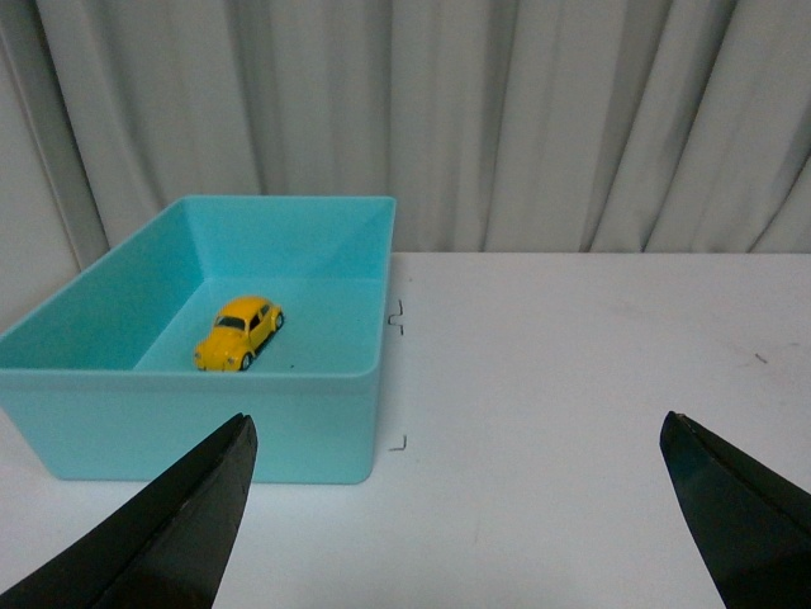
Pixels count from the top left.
Estimate depth: the toy car. Measure in cm. Roughly is fine. Reply in plain English.
Answer: That's 43 cm.
Operator check: the toy car left or right of TCP? Reply in plain English.
Answer: Left, as far as I can tell.
